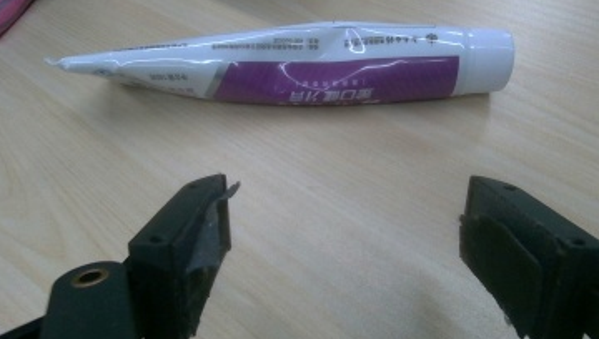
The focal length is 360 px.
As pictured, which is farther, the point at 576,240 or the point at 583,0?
the point at 583,0

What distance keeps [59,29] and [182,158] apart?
143mm

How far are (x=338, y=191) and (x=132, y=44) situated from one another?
156mm

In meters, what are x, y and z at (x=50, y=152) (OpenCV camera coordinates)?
(-0.120, -0.008, 0.178)

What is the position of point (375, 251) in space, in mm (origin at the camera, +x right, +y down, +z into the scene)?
(29, 31, 135)

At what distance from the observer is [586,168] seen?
0.467 feet

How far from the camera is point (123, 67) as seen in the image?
15.9 cm

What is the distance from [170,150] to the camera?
0.559 feet

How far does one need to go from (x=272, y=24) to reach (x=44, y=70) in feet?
0.437

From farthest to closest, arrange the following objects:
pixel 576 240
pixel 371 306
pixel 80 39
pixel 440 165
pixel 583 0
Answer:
pixel 80 39, pixel 583 0, pixel 440 165, pixel 371 306, pixel 576 240

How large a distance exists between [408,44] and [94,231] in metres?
0.153

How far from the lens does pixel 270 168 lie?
0.159 m

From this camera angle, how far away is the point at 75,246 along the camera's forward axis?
0.490 feet

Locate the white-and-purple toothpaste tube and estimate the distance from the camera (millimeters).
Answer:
(310,65), 157 millimeters

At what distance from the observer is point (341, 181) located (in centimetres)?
15.2

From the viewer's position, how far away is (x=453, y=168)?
149 millimetres

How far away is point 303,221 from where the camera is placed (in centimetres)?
14.4

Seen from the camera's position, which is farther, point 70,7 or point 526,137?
point 70,7
